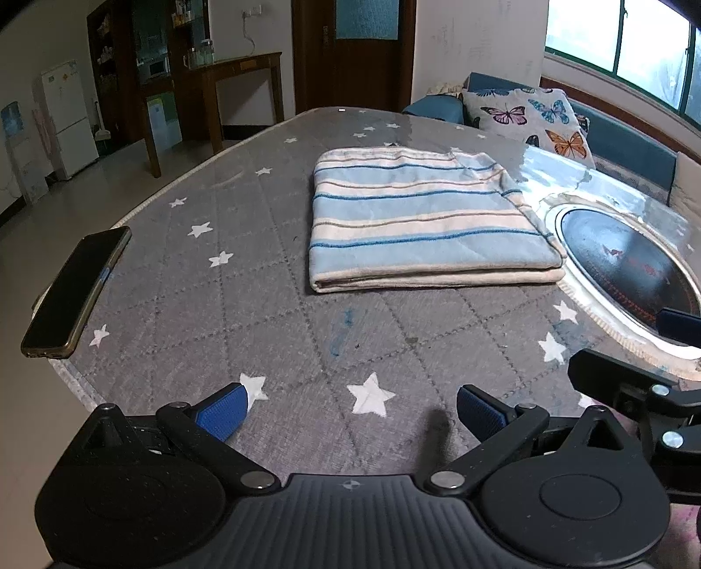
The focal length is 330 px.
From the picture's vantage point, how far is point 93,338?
0.195 m

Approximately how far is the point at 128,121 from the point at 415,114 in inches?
149.41

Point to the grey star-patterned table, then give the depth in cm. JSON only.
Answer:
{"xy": [245, 315], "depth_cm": 21.3}

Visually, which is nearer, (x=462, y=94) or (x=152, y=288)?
(x=152, y=288)

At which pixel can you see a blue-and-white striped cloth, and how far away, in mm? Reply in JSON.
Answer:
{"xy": [421, 219], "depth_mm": 256}

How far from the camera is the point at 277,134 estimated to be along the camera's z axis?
1.617ft

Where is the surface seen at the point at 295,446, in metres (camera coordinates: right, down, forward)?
(-0.029, 0.069, 0.153)

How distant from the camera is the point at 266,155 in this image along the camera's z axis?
1.374ft

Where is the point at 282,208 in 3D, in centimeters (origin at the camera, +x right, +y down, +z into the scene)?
(-7.0, -10.1, 30.9)

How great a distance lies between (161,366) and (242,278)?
91 mm

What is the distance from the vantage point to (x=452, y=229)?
0.246 meters

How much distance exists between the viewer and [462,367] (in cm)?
18.7

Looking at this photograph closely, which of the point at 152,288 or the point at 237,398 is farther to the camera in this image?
the point at 152,288

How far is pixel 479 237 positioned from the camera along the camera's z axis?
0.237 meters

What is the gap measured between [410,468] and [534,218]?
0.236 metres

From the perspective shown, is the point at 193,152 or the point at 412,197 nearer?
the point at 412,197

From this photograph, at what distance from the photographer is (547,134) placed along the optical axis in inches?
46.14

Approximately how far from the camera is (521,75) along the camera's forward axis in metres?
1.375

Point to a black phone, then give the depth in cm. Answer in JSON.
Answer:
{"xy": [74, 292], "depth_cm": 21.5}

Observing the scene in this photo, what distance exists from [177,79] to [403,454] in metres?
2.285
